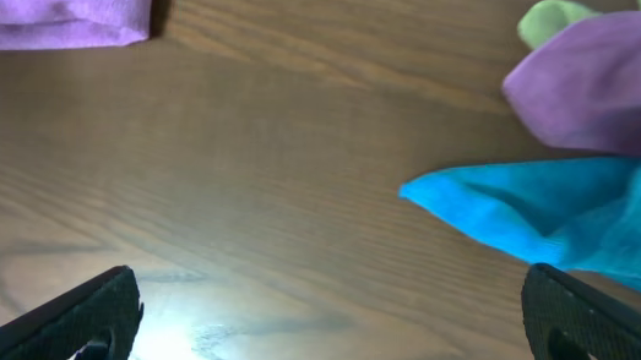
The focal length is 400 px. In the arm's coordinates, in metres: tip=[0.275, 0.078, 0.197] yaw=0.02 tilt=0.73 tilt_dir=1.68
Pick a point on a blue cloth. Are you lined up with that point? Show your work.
Blue cloth: pixel (615, 216)
Where the gripper would land if lowered straight down: (346, 280)
Offset right in the image: about 0.171 m
Offset up in the image: about 0.040 m
Image right, in the arm's axes = (cos(yaw), sin(yaw)) = (cos(0.02), sin(0.02)) = (1.000, 0.020)
Image up, in the arm's axes = (-sin(yaw), cos(yaw)) = (-0.020, 1.000)
Move = offset right * image right + offset up * image up = 0.171 * (1.000, 0.020) + 0.040 * (-0.020, 1.000) = (0.170, 0.043) m
Target = tip + move = (0.275, 0.078) + (0.170, 0.043) = (0.445, 0.121) m
Distance to move = sqrt(0.170^2 + 0.043^2) = 0.175 m
Lined up (within 0.02 m)? 0.175 >= 0.02, so no
